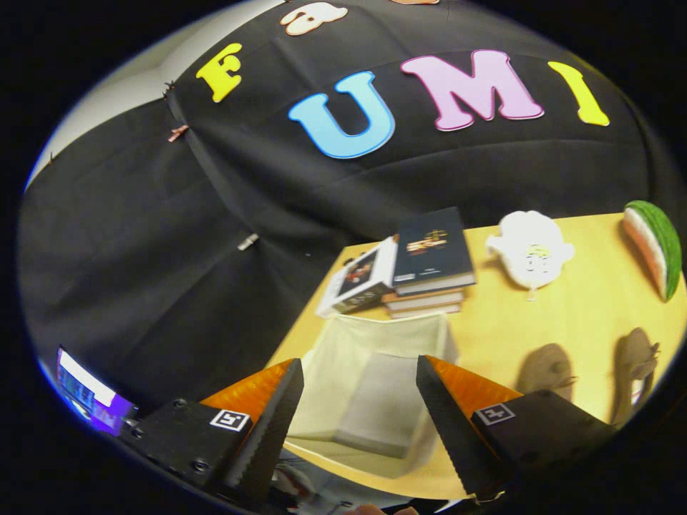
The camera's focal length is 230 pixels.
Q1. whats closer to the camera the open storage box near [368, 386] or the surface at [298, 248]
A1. The open storage box near [368, 386].

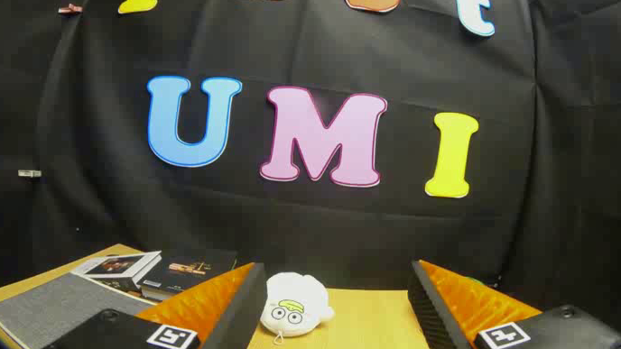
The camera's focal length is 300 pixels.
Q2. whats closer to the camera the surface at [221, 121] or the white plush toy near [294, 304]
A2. The white plush toy near [294, 304].

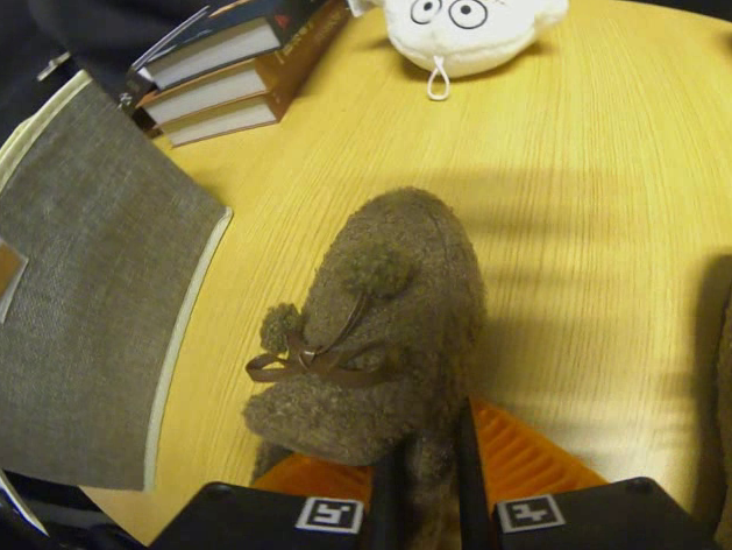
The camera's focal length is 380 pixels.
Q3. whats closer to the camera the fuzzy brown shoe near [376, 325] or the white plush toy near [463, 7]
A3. The fuzzy brown shoe.

